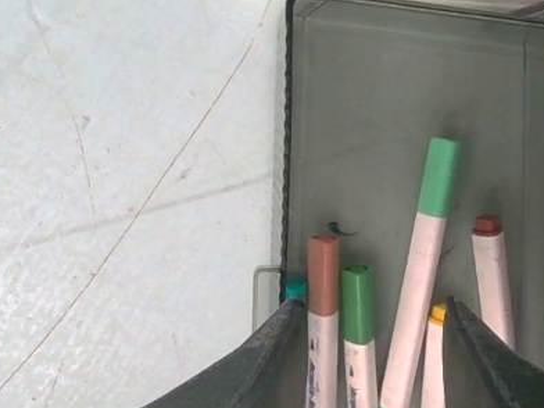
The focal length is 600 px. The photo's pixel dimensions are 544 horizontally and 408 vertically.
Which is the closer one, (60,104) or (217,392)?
(217,392)

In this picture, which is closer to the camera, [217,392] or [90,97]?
[217,392]

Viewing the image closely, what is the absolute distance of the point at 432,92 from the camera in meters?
0.239

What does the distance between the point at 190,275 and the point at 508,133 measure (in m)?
0.144

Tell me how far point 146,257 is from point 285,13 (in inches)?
4.24

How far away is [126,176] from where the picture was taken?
0.785 ft

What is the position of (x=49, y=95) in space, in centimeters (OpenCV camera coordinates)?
(-7.7, -3.8, 23.3)

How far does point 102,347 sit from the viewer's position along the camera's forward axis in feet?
0.819

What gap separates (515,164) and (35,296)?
0.200 m

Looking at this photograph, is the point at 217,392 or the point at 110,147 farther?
the point at 110,147

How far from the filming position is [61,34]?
0.755 ft

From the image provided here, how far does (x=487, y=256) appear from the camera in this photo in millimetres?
235

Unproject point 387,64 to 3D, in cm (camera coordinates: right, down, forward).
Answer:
(4.6, -5.5, 23.7)

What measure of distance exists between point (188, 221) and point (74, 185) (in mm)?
42

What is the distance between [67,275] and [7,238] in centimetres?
2.4

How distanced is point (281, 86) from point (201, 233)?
0.214 ft

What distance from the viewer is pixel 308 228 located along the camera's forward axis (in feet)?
0.807

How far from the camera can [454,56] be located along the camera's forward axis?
237 mm

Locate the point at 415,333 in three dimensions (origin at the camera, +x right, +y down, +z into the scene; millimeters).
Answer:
(59, 53, 238)

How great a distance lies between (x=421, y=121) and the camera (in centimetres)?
24.1

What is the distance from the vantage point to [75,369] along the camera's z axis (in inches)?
9.86
